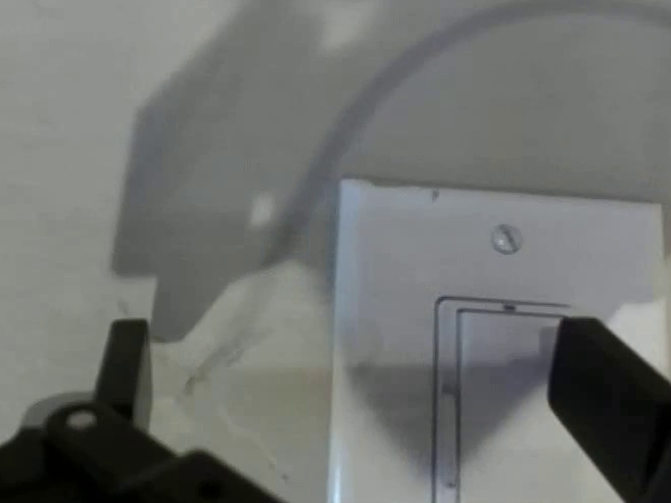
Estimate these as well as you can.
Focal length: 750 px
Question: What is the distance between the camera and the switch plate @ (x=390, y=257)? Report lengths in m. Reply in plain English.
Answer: From where the picture was taken, the switch plate @ (x=390, y=257) is about 0.182 meters away.

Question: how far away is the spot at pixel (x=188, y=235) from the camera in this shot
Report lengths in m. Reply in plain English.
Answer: Relative to the camera, the spot at pixel (x=188, y=235) sits at a depth of 0.179 meters.

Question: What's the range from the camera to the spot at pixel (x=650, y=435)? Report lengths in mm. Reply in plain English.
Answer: The z-distance from the camera to the spot at pixel (x=650, y=435) is 136 millimeters.

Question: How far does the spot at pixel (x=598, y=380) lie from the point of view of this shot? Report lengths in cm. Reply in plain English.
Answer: Looking through the camera, the spot at pixel (x=598, y=380) is about 15.2 centimeters away.

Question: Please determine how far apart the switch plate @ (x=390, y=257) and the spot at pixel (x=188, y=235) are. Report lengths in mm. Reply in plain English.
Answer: The distance of the switch plate @ (x=390, y=257) from the spot at pixel (x=188, y=235) is about 49 millimeters.

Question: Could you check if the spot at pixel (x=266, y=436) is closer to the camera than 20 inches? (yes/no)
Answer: Yes.

